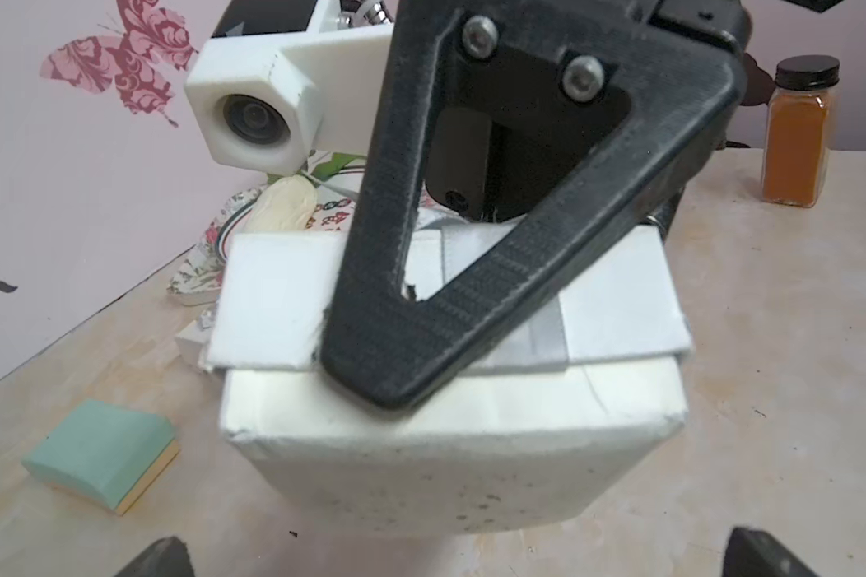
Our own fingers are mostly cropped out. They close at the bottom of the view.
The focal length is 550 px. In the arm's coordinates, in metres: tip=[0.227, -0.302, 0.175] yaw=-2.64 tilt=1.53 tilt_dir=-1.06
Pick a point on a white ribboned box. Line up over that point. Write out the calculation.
White ribboned box: pixel (504, 455)
Where the gripper would land: (453, 565)
Gap right in the picture ≈ 0.012 m
Gap up in the picture ≈ -0.001 m
Picture right, in the arm's axes = (cos(yaw), sin(yaw)) = (cos(-2.64), sin(-2.64)) = (-0.877, -0.481)
Picture up, in the arm's axes = (-sin(yaw), cos(yaw)) = (0.481, -0.877)
Move = gap right * picture right + gap up * picture up = 0.012 * (-0.877, -0.481) + (-0.001) * (0.481, -0.877) = (-0.011, -0.005) m
New position = tip + move = (0.227, -0.302) + (-0.011, -0.005) = (0.216, -0.307) m
Distance to move = sqrt((-0.011)^2 + (-0.005)^2) = 0.012 m
Lined up already (within 0.02 m)? 0.012 < 0.02, so yes
